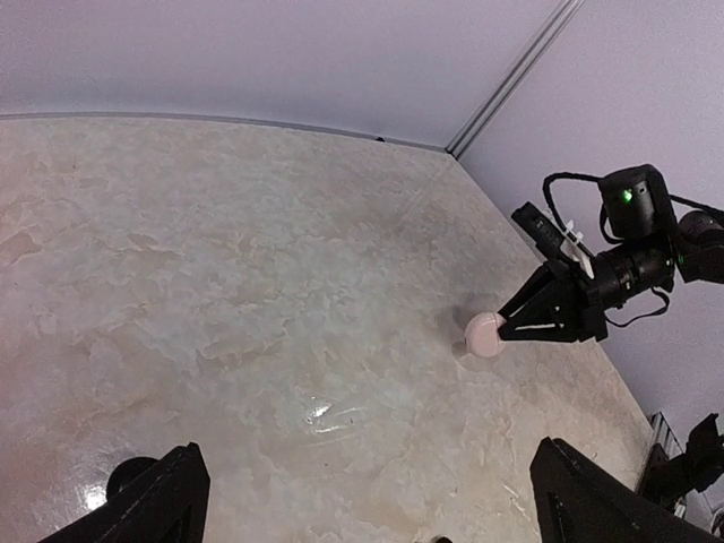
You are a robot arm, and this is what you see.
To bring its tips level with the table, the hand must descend 17.8 cm.
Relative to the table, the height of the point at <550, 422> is 0.0 cm.
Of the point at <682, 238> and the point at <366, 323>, the point at <366, 323> is lower.
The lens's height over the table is 26.7 cm.
